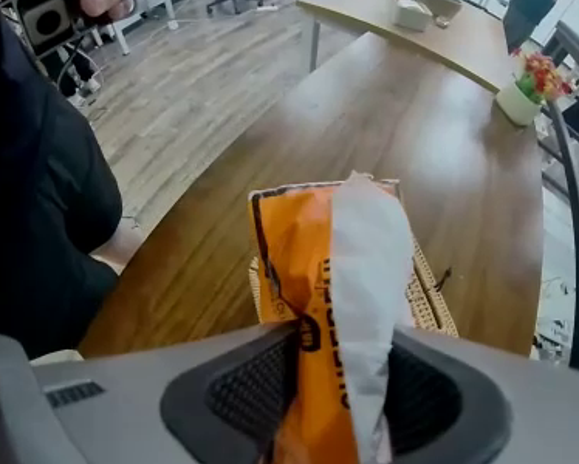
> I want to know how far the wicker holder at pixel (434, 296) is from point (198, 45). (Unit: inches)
Estimated: 102.0 in.
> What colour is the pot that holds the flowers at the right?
Pale cream or white
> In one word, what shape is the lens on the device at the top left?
Round
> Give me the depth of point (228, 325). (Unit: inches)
It's about 11.5 in away.
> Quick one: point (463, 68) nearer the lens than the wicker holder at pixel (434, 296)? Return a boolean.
false
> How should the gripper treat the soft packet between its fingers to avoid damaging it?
Hold it with a light, steady squeeze so the soft wrapping isn't crushed or torn.
